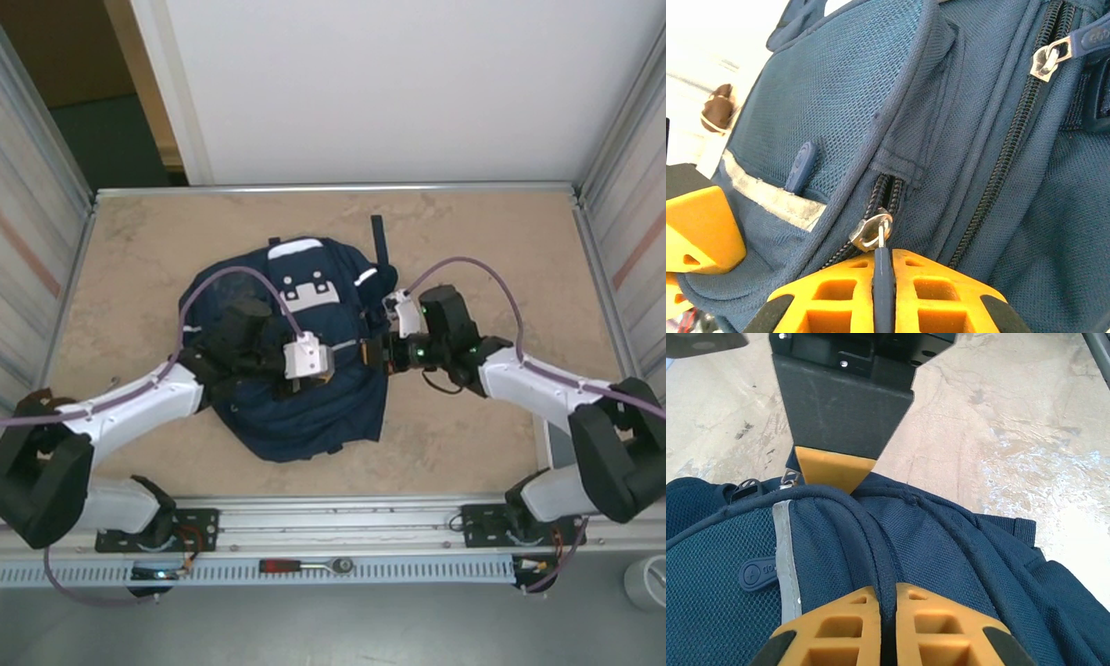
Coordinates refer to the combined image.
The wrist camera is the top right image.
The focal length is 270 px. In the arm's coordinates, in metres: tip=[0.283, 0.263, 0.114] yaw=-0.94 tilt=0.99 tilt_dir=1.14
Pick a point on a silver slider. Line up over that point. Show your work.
Silver slider: at (871, 232)
Where the gripper would land: (888, 263)
Offset right in the image ~ 0.006 m (measured parallel to the ground, though from here the point appears left of the landing spot)
Offset up in the image ~ 0.009 m
Image right, in the arm's axes = (cos(yaw), sin(yaw)) = (cos(-0.94), sin(-0.94)) = (0.590, -0.808)
Image up, in the arm's axes = (-sin(yaw), cos(yaw)) = (0.808, 0.590)
Move = offset right * image right + offset up * image up = 0.006 * (0.590, -0.808) + 0.009 * (0.808, 0.590) = (0.011, 0.000) m
Target = tip + move = (0.283, 0.263) + (0.011, 0.000) = (0.294, 0.263) m
Length of the move = sqrt(0.011**2 + 0.000**2) = 0.011 m
Lined up already (within 0.02 m)? 0.011 < 0.02, so yes
